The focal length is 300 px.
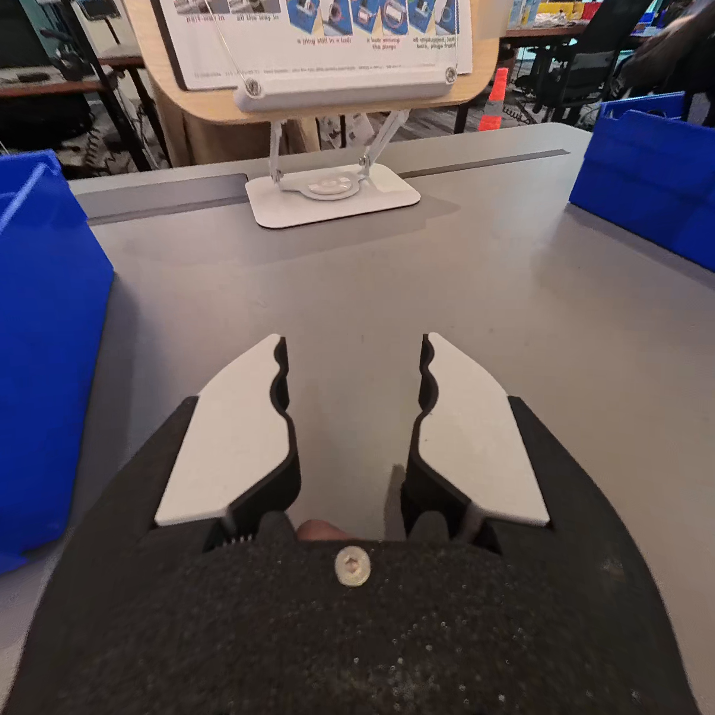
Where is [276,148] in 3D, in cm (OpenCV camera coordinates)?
(-9.3, -24.0, 34.4)

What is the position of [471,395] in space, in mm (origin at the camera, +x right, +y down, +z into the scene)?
(34, 12, 91)

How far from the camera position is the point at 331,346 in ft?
0.792

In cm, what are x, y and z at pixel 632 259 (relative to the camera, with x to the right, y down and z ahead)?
(29.0, -10.3, 31.6)

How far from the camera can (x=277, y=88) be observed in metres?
0.252

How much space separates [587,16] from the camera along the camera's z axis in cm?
216.0

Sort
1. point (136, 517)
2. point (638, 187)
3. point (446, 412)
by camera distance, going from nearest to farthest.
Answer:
point (136, 517), point (446, 412), point (638, 187)

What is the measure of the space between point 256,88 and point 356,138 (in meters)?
2.257

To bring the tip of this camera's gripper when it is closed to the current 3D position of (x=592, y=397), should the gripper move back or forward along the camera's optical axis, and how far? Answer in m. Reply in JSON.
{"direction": "forward", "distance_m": 0.065}

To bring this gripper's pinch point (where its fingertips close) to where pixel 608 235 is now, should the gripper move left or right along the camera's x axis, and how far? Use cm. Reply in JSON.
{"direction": "right", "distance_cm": 29.3}

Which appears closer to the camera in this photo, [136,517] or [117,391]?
[136,517]

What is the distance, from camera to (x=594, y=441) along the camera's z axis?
18.7 centimetres

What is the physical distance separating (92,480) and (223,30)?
13.77 inches

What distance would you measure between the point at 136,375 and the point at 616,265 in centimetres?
45.3

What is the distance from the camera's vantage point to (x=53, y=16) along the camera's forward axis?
2489 mm

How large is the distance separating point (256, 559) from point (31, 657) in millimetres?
32

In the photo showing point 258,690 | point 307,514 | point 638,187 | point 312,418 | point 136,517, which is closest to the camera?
point 258,690

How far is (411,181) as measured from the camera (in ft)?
1.509

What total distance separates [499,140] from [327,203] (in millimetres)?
424

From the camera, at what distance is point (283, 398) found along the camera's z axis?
0.344ft

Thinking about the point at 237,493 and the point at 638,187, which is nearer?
the point at 237,493

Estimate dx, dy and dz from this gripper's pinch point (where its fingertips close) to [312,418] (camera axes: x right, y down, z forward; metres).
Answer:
(-0.029, 0.050, 0.057)

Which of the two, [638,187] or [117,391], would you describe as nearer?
[117,391]

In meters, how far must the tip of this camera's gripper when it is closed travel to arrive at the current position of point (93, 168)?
2.642

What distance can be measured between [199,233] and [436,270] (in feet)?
0.932

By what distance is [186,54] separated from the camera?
243 millimetres

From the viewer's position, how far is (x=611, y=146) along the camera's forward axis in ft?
1.102
